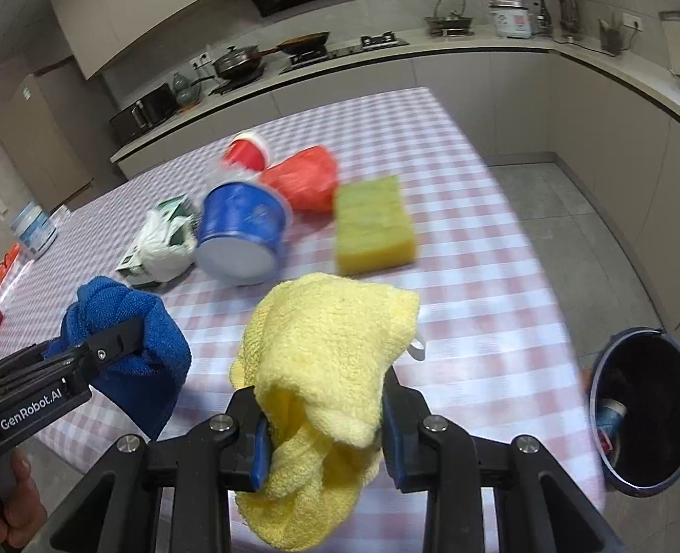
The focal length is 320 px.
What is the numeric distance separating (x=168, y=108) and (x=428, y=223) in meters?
2.315

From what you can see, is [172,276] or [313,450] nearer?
[313,450]

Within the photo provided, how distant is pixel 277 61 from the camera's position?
5.721ft

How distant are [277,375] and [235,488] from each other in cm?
3.3

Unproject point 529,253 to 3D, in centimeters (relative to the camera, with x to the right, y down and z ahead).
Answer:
(14.4, -1.8, 20.7)

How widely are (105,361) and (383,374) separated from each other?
0.131 metres

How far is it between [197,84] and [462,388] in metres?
2.415

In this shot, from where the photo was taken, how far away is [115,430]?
0.193 m

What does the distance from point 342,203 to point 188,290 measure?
0.561 ft

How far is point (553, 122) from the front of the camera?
4.584 ft

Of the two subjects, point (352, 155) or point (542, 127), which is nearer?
point (352, 155)

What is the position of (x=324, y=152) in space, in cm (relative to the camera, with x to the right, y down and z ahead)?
(-1.6, -13.1, 31.5)

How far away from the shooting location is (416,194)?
11.34 inches

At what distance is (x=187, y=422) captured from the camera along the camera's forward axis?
0.616ft

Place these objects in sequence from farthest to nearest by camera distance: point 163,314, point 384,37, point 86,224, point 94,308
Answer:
point 384,37 → point 86,224 → point 163,314 → point 94,308

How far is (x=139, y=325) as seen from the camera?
146mm

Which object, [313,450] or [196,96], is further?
[196,96]

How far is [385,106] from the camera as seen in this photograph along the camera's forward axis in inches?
18.99

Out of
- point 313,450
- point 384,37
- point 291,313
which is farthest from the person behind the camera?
point 384,37

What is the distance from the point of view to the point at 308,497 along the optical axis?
7.4 centimetres

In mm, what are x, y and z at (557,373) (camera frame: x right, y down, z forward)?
(128, 55, 146)

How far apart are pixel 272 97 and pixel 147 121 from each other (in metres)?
0.989

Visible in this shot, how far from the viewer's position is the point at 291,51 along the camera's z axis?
147.3 cm
